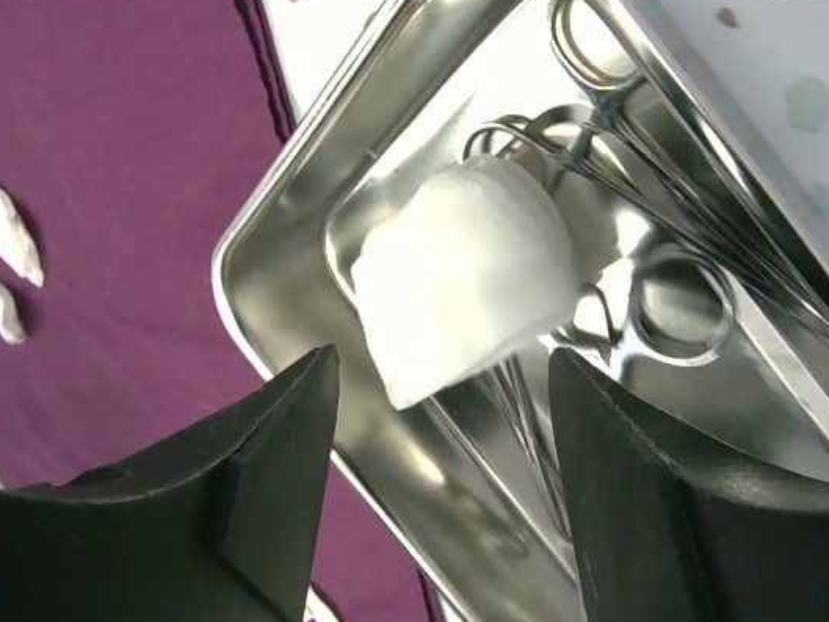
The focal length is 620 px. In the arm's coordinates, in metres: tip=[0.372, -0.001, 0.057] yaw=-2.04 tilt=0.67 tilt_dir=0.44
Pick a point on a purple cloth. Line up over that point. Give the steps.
Purple cloth: at (96, 63)
Going straight down, the gripper lands at: (473, 335)
Error right in the picture: about -0.191 m
Error up in the picture: about 0.051 m
Picture right, in the arm's axes = (cos(yaw), sin(yaw)) = (cos(-2.04), sin(-2.04)) = (-0.452, -0.892)
Picture up, in the arm's axes = (-sin(yaw), cos(yaw)) = (0.892, -0.452)
Move = error right * picture right + error up * picture up = -0.191 * (-0.452, -0.892) + 0.051 * (0.892, -0.452) = (0.132, 0.147) m
New position = tip + move = (0.372, -0.001) + (0.132, 0.147) = (0.504, 0.146) m
Length of the move = sqrt(0.132^2 + 0.147^2) = 0.198 m
Already lined up (within 0.02 m)? 0.198 >= 0.02, so no
